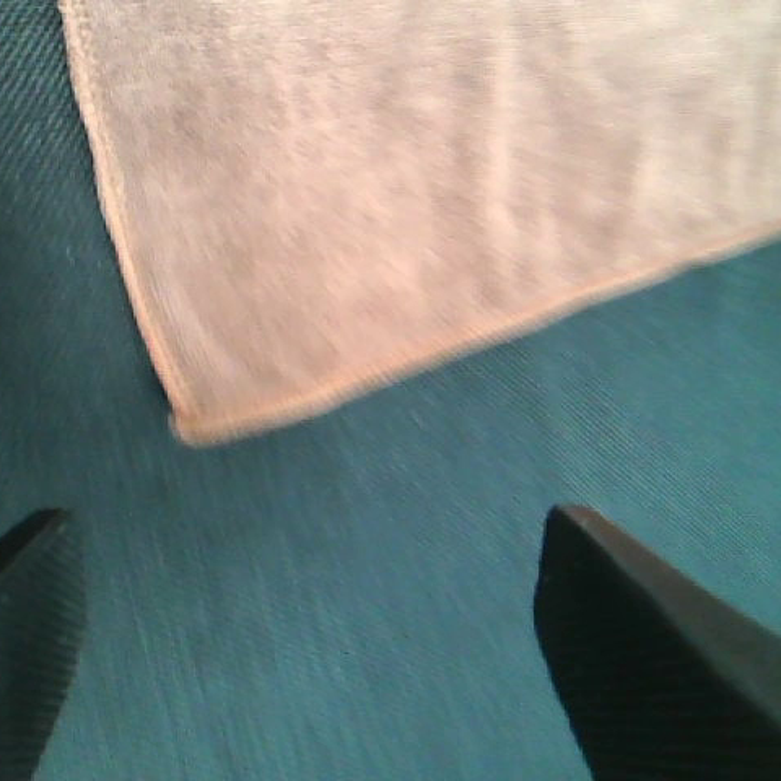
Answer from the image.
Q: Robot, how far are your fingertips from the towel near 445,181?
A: Something like 150 mm.
